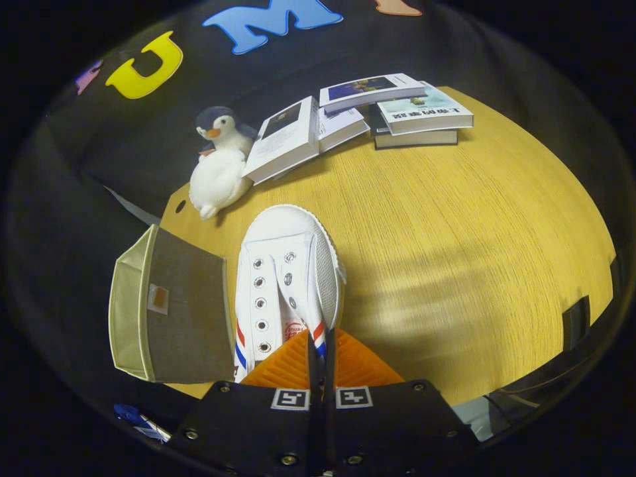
* **est. distance the books at pixel <356, 119> to the box at pixel <173, 311>:** 0.491 m.
* **sensor-to-shoe at pixel <287, 278> distance:** 0.148 m.
* **range to the box at pixel <173, 311>:** 0.237 m.
* **nearest to cam (the books at pixel <356, 119>|the penguin at pixel <219, 164>):** The books.
* **nearest to cam (the point at <224, 199>|the point at <150, 154>):** The point at <224, 199>.
* **the point at <211, 163> range from camera:** 0.430 m.
